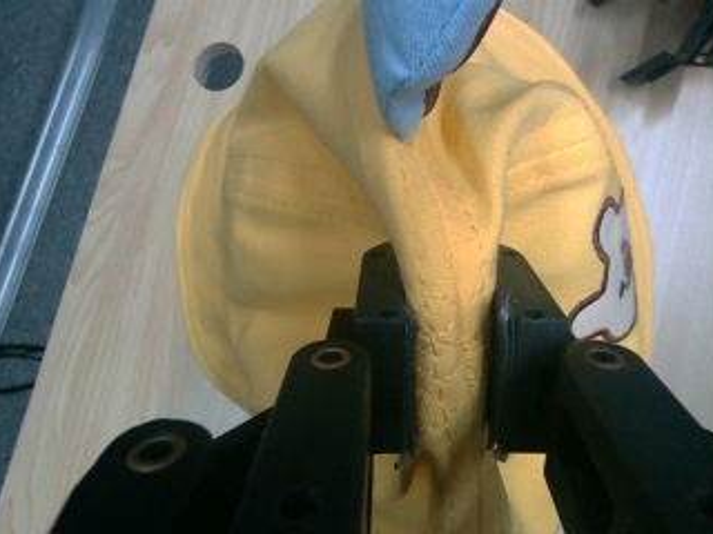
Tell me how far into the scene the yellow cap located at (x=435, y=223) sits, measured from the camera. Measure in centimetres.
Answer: 8.8 cm
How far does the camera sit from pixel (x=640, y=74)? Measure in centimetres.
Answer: 38.9 cm
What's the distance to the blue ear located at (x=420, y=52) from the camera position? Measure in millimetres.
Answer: 84 mm
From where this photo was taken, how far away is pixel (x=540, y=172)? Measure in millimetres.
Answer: 136 mm
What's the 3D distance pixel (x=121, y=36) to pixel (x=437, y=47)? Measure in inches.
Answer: 55.6 in
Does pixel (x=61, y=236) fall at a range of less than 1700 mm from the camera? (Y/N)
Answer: Y
